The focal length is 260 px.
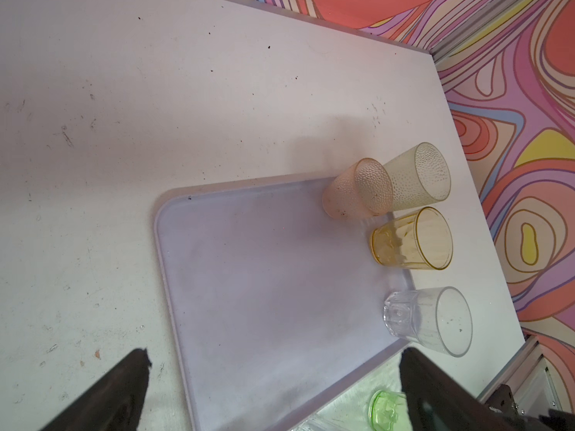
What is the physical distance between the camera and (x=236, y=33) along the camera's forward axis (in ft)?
1.269

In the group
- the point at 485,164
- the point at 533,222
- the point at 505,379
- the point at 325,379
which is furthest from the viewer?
the point at 485,164

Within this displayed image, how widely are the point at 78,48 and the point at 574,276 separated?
0.959 m

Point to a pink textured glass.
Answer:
[358, 190]

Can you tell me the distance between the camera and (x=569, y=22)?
1.820ft

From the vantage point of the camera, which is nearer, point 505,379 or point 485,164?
point 505,379

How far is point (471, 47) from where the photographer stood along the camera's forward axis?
0.691 meters

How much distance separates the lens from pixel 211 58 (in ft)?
1.162

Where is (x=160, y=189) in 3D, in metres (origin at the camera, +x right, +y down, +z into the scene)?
(-0.144, -0.027, 0.284)

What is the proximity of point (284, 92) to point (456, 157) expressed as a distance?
48.7cm

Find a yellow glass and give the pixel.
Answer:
(411,240)

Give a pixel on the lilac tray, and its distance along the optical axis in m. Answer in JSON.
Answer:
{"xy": [262, 270], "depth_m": 0.326}

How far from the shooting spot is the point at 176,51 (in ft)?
1.080

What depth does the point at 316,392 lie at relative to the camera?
0.329m

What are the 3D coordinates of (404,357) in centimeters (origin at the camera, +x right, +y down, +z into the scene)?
(4.1, 4.7, 9.3)

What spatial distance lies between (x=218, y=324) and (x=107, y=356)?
0.105m

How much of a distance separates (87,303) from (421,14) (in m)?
0.793

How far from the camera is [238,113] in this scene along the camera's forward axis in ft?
1.173

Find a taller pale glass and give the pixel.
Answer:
(419,174)

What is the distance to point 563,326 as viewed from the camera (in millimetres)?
624

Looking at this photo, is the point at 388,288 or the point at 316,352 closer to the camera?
the point at 316,352
